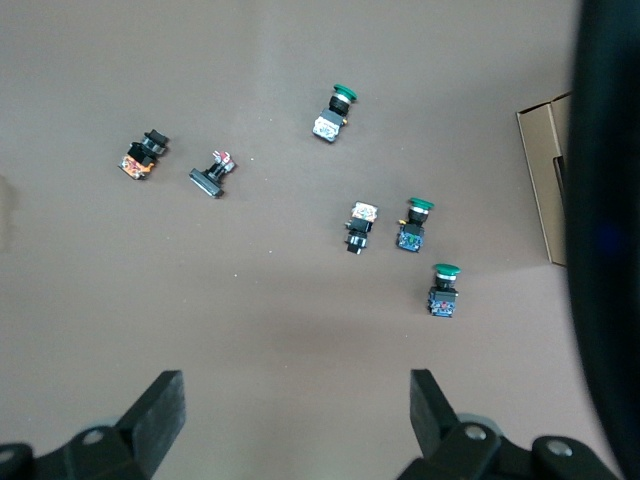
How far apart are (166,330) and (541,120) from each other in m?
0.648

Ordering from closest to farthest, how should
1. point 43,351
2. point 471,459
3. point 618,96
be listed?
point 471,459, point 618,96, point 43,351

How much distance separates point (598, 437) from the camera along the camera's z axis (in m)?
0.645

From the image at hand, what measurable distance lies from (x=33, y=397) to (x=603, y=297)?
80.6 centimetres

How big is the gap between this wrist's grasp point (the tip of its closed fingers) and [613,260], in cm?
20.8

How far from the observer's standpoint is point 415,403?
13.9 centimetres

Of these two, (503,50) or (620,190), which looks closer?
(620,190)

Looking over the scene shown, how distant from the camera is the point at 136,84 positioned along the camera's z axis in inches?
23.09

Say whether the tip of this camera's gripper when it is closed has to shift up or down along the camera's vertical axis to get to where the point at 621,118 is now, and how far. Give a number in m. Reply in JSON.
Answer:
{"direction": "up", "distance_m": 0.133}

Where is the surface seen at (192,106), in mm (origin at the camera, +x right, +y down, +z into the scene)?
(-199, -207, 590)

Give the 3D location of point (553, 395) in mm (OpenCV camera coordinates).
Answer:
(384, 256, 637)

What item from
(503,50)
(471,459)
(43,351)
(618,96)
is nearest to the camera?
(471,459)

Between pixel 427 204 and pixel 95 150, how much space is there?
0.519 metres

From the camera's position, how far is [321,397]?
25.20 inches

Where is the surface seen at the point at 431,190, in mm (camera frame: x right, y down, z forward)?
(170, -80, 602)

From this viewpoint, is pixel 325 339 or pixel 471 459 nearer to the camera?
pixel 471 459

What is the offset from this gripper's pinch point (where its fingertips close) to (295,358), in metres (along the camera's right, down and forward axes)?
(-0.033, 0.132, 0.469)

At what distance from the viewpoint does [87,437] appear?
4.06 inches

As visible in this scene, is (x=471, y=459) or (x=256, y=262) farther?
(x=256, y=262)

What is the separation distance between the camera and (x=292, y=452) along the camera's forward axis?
65.1 centimetres

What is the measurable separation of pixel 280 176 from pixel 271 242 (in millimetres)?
104

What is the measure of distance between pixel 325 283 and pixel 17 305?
50.4 cm

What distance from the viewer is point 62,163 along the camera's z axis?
1.968 ft

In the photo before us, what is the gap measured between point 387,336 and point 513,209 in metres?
0.283

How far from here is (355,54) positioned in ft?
1.902

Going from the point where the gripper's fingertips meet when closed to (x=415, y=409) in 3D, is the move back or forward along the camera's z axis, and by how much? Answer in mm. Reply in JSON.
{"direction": "back", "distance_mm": 25}

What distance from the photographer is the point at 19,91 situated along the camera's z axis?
0.588 metres
